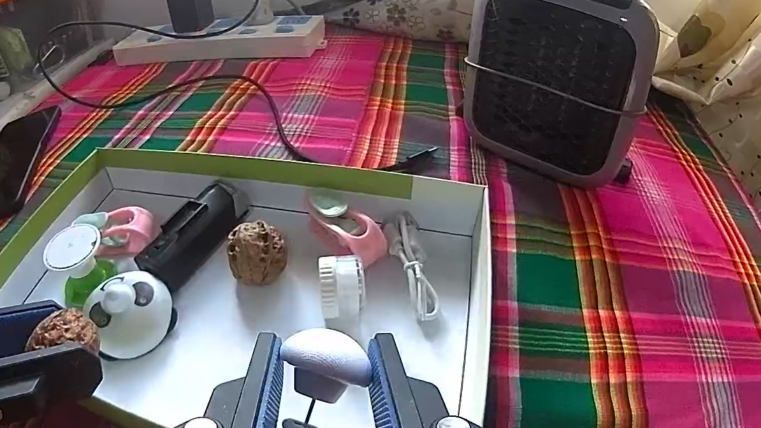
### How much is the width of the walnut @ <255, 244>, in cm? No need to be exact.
About 3 cm, judging by the image.

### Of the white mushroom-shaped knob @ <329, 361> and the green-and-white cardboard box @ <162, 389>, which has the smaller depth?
Closer: the white mushroom-shaped knob

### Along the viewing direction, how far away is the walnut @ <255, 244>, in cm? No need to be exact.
Roughly 19 cm.

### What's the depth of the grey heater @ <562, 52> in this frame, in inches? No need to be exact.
It's about 8 in away.

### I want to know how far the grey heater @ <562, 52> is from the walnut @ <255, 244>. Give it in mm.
I get 197 mm.

